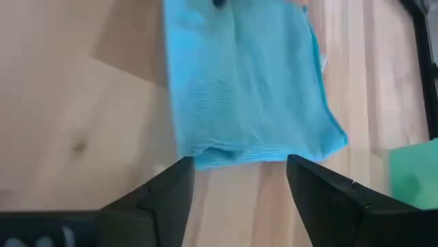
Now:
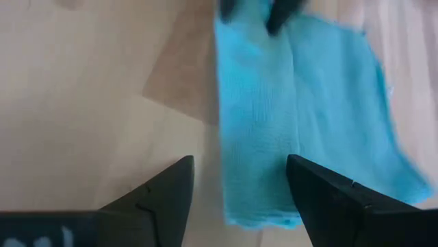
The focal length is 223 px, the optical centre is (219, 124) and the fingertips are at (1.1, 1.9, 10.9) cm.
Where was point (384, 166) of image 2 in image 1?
[315, 121]
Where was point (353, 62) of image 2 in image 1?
[292, 35]
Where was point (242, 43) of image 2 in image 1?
[187, 12]
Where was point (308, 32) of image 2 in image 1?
[251, 6]
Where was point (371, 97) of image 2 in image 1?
[307, 64]
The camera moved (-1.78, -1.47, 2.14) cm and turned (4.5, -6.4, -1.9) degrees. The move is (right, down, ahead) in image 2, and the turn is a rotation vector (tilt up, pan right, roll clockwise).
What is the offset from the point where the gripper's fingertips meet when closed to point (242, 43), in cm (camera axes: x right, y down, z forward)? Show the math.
Same point in image 1: (187, 12)
Lens distortion: small
Without the rotation = (187, 12) rotated by (-4.5, 6.4, 1.9) degrees = (216, 33)
Parallax in x = 216 − 242 = -26 px
Pixels from centre = 216 − 219 = -3 px
Depth = (focal length × move right − pixels from centre × move ahead) / parallax = (223 × (-1.78) − (-3) × 2.14) / (-26) = (-396.94 − (-6.42)) / (-26) = -390.52 / (-26) = 15.0 cm
Right of the camera = (x − centre x) × depth / focal length = (242 − 219) × 15.0 / 223 = 1.5 cm
Down from the camera = (y − centre y) × depth / focal length = (43 − 124) × 15.0 / 223 = -5.4 cm
Offset = (right, down, depth) − fingertips = (1.5, -5.4, 15.0) − (1.1, 1.9, 10.9) = (0.4, -7.3, 4.1) cm
If I closed now, would that point be between the fingertips? no
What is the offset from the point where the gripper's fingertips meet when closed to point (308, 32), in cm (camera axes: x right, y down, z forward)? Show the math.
Same point in image 1: (251, 6)
Lens distortion: small
Without the rotation = (251, 6) rotated by (-4.5, 6.4, 1.9) degrees = (279, 27)
Parallax in x = 279 − 308 = -29 px
Pixels from centre = 279 − 219 = 60 px
Depth = (focal length × move right − pixels from centre × move ahead) / parallax = (223 × (-1.78) − 60 × 2.14) / (-29) = (-396.94 − 128.4) / (-29) = -525.34 / (-29) = 18.1 cm
Right of the camera = (x − centre x) × depth / focal length = (308 − 219) × 18.1 / 223 = 7.2 cm
Down from the camera = (y − centre y) × depth / focal length = (32 − 124) × 18.1 / 223 = -7.5 cm
Offset = (right, down, depth) − fingertips = (7.2, -7.5, 18.1) − (1.1, 1.9, 10.9) = (6.1, -9.4, 7.2) cm
If I closed now, would that point be between the fingertips? no
